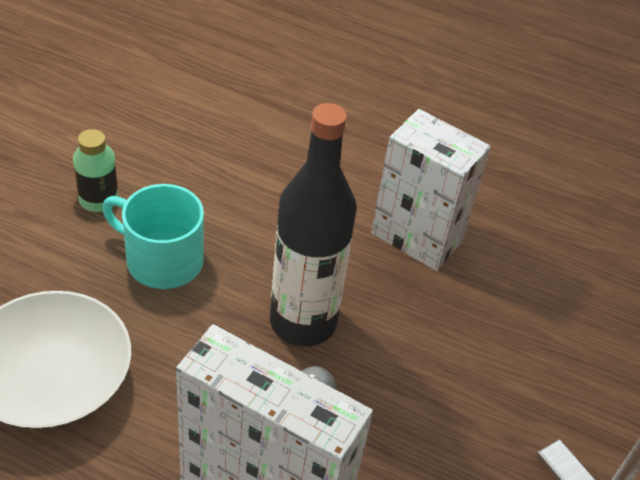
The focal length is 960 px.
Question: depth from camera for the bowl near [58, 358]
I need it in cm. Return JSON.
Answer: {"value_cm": 100.3}

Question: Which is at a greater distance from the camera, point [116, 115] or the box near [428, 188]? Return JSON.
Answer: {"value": "point [116, 115]"}

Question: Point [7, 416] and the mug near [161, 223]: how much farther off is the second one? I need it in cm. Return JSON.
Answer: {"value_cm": 19.2}

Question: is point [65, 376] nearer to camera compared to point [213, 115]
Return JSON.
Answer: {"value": true}

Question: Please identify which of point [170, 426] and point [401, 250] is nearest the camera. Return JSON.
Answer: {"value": "point [170, 426]"}

